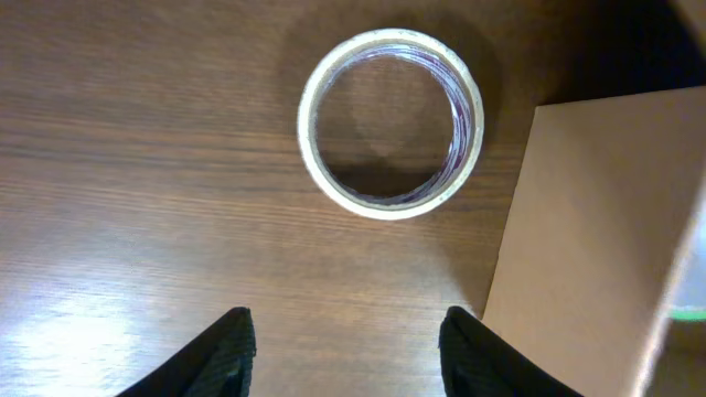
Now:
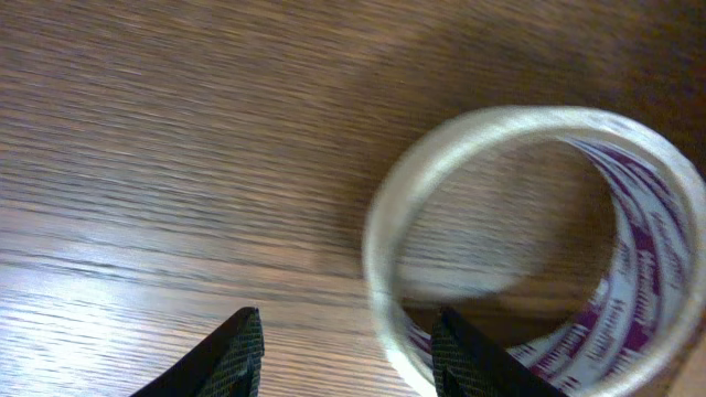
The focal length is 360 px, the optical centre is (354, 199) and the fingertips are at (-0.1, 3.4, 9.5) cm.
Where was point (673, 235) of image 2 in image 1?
[463, 98]
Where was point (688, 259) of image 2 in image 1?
[469, 108]
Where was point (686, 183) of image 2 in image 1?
[453, 62]
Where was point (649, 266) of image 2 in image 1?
[462, 122]
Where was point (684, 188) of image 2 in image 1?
[454, 65]
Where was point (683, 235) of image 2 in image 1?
[465, 95]
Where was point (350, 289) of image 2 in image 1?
[296, 161]
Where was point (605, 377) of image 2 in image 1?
[442, 185]
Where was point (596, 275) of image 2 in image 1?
[445, 140]
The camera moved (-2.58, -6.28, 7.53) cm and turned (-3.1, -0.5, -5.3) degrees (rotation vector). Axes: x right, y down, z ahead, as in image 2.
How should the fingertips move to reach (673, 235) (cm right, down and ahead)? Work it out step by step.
Match in image 1: (463, 98)
Lens distortion: small
Without the rotation = (463, 98) rotated by (3.1, 0.5, 5.3) degrees = (478, 87)
Parallax in x = 478 - 673 = -195 px
Pixels from centre = 478 - 354 = 124 px
Depth = (focal length * move right - pixels from centre * move ahead) / parallax = (360 * (-2.58) - 124 * 7.53) / (-195) = (-928.8 - 933.72) / (-195) = -1862.52 / (-195) = 9.6 cm
Right of the camera ~ 8.7 cm
Down from the camera ~ 1.0 cm
Offset = (right, down, depth) - fingertips = (8.7, 1.0, 9.6) - (-0.1, 3.4, 9.5) = (8.8, -2.4, 0.1) cm
Between the fingers? no
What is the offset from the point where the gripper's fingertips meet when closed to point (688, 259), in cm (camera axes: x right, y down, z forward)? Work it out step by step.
Match in image 1: (469, 108)
Lens distortion: small
Without the rotation = (469, 108) rotated by (3.1, 0.5, 5.3) degrees = (483, 98)
Parallax in x = 483 - 688 = -205 px
Pixels from centre = 483 - 354 = 129 px
Depth = (focal length * move right - pixels from centre * move ahead) / parallax = (360 * (-2.58) - 129 * 7.53) / (-205) = (-928.8 - 971.37) / (-205) = -1900.17 / (-205) = 9.3 cm
Right of the camera = (x - centre x) * depth / focal length = (688 - 354) * 9.3 / 360 = 8.6 cm
Down from the camera = (y - centre y) * depth / focal length = (259 - 199) * 9.3 / 360 = 1.6 cm
Offset = (right, down, depth) - fingertips = (8.6, 1.6, 9.3) - (-0.1, 3.4, 9.5) = (8.7, -1.8, -0.2) cm
Between the fingers? no
